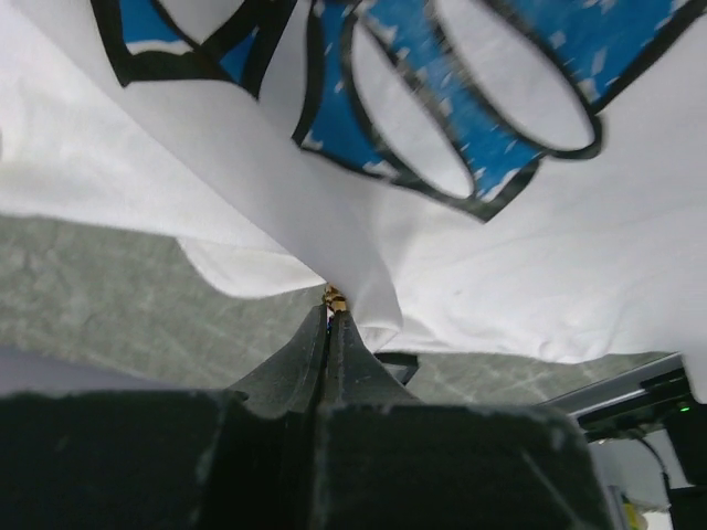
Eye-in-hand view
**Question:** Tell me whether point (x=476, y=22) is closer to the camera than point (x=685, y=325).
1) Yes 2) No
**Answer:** 1

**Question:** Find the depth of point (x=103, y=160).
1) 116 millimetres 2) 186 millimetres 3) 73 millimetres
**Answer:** 2

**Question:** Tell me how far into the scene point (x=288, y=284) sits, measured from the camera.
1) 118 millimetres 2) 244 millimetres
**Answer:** 2

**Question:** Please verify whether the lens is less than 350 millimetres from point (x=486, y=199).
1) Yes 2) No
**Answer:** 1

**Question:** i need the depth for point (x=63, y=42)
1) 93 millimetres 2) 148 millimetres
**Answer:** 2

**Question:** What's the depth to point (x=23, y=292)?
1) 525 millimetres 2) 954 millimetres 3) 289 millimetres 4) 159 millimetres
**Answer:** 3

